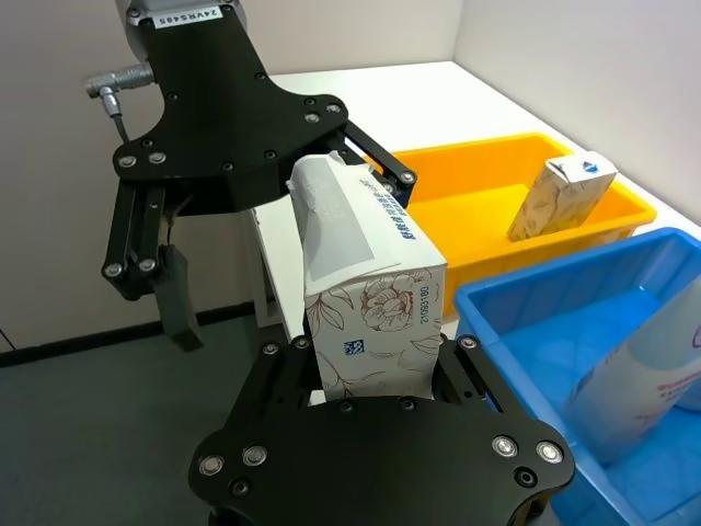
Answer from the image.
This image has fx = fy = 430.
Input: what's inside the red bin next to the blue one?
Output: it's yellow, not red, and holds a small box
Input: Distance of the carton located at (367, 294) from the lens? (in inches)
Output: 4.6
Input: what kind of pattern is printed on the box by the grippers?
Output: floral
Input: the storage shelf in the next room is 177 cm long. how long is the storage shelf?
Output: the storage shelf is 177 cm long.
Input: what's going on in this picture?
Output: two black robot grippers are at a white patterned box, next to a yellow bin and a blue bin that each have something in them.
